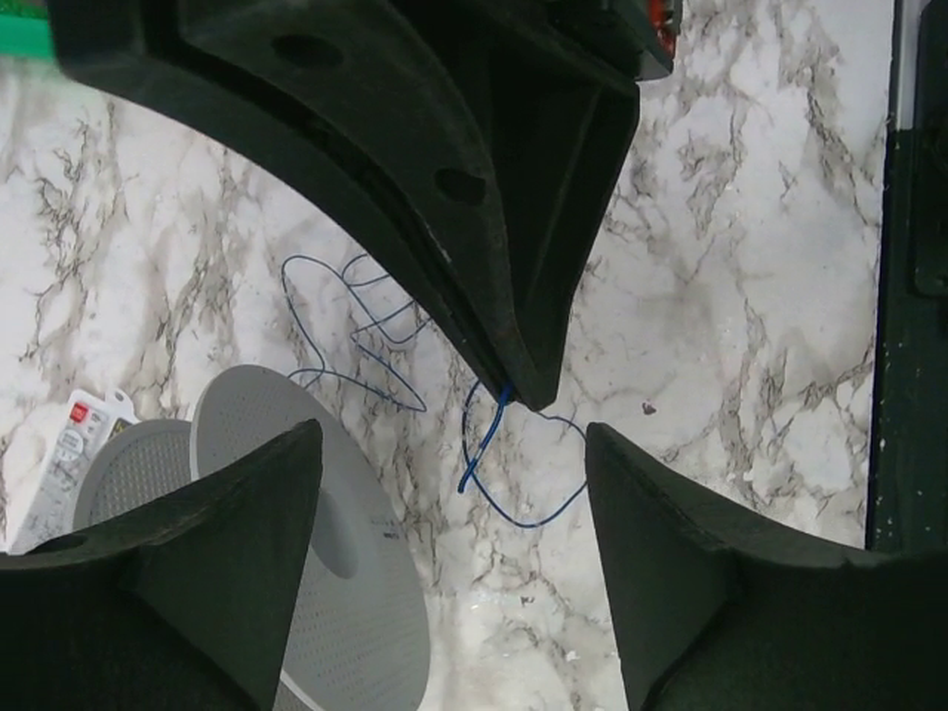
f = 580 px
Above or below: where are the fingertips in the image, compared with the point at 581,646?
above

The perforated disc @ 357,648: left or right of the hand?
left

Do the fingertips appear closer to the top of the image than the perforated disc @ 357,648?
yes

